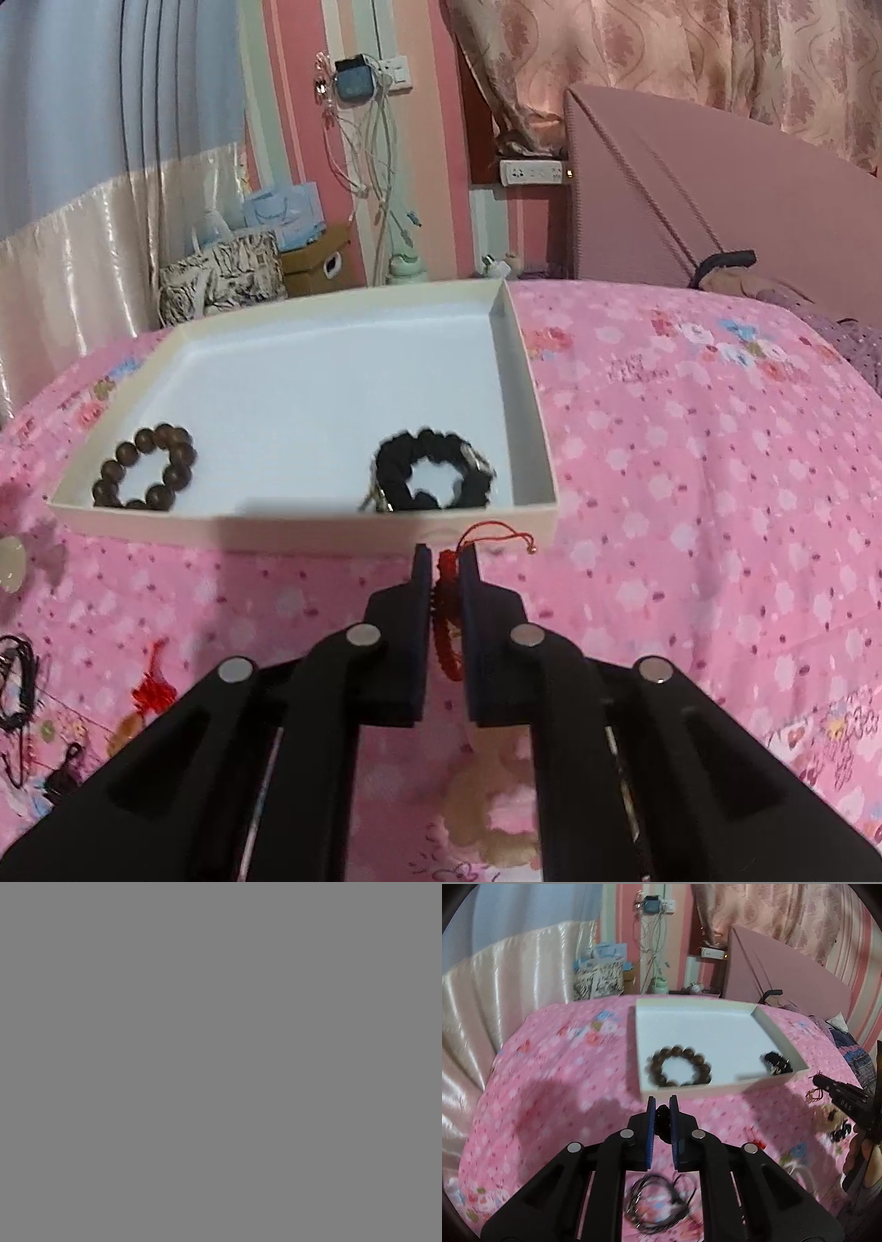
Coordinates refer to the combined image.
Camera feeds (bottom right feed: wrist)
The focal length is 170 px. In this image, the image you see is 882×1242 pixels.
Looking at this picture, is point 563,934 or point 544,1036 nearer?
point 544,1036

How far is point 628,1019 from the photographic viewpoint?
0.354 metres

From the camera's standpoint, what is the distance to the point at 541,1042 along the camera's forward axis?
27.8cm

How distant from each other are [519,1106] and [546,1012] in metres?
0.292

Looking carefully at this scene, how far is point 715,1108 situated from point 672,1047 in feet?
0.392

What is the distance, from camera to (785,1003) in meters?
0.918

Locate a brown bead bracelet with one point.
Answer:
[679, 1067]

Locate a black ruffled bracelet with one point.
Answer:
(776,1063)

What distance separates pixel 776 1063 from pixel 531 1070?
44.2 centimetres

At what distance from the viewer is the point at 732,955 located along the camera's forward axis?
0.805 meters

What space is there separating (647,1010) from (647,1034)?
0.085 metres

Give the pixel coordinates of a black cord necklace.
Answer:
[659, 1201]

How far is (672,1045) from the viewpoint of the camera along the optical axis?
30.5 centimetres

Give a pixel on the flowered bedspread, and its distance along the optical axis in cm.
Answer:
(552,1090), 21.3 cm

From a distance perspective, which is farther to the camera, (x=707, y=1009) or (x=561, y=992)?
(x=561, y=992)

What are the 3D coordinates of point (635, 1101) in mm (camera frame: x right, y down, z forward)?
(-34, 57, 223)

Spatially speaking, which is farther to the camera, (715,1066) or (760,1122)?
(715,1066)

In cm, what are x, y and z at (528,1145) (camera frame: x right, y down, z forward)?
(-17.3, 11.2, 14.8)

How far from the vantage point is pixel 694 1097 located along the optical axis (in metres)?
0.226

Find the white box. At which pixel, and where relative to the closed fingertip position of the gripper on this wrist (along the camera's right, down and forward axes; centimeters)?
(783, 1047), offset (27.9, -6.5, 18.5)

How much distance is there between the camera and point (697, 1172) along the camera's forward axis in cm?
16.1

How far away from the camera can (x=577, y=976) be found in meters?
0.537
